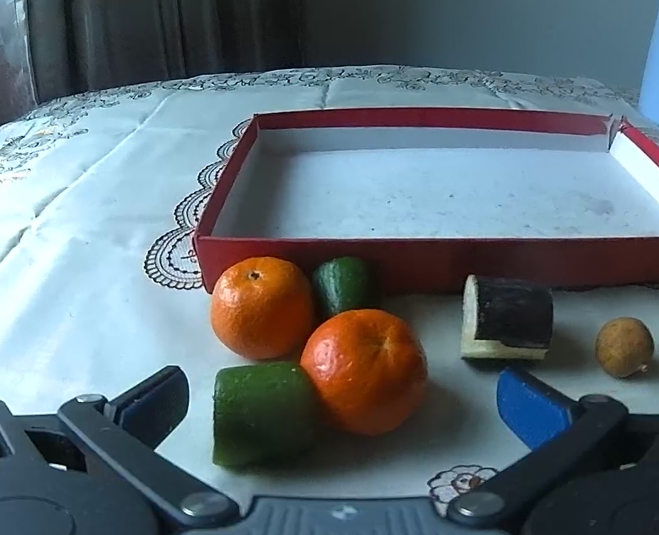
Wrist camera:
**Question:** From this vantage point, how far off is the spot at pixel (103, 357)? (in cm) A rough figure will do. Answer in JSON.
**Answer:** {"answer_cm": 19}

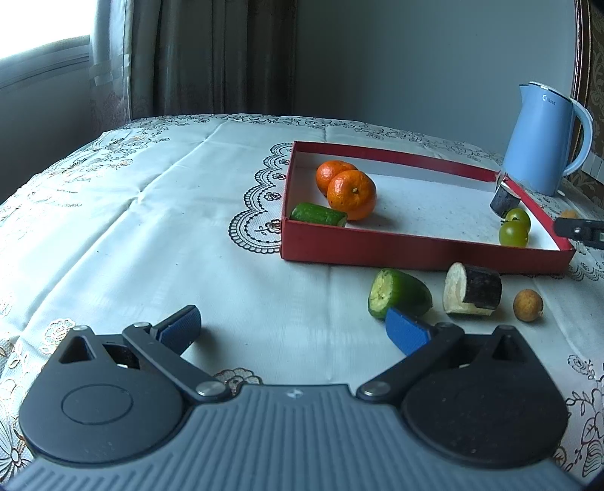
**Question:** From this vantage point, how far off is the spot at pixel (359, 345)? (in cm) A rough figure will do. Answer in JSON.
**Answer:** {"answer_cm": 15}

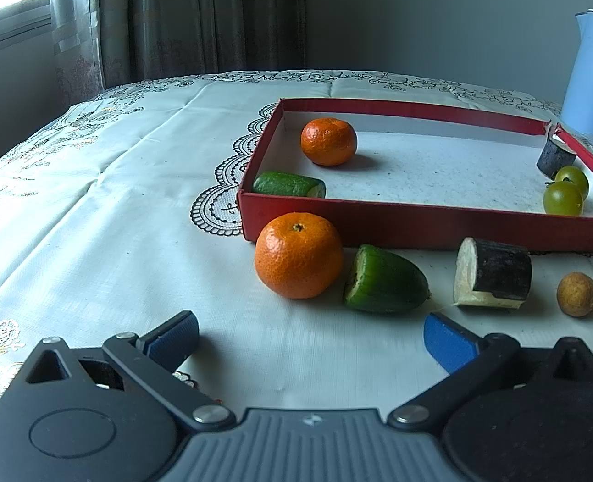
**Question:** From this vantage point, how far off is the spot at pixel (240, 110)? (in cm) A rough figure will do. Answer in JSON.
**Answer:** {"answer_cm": 39}

